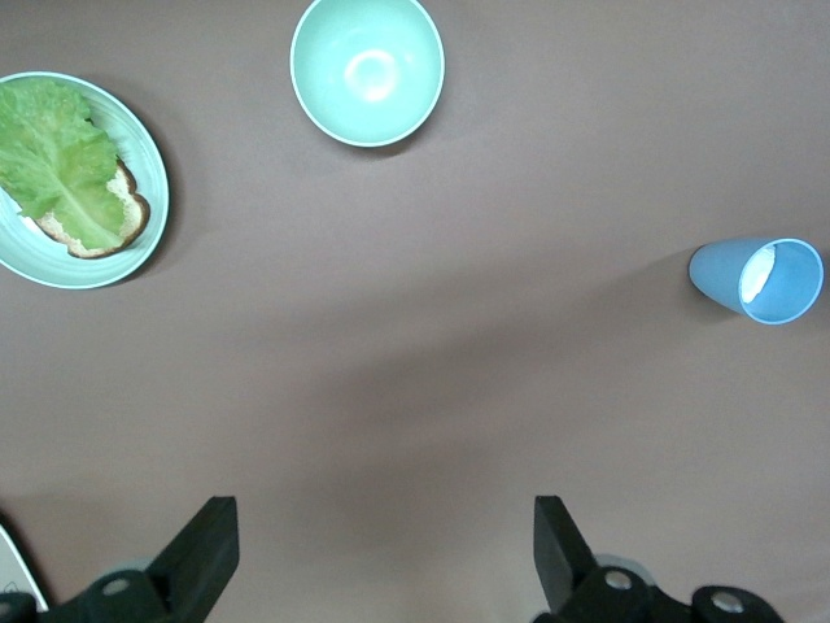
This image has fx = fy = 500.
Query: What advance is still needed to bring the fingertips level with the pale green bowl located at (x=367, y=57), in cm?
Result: 33.4 cm.
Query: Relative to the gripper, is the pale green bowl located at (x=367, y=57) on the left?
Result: Yep.
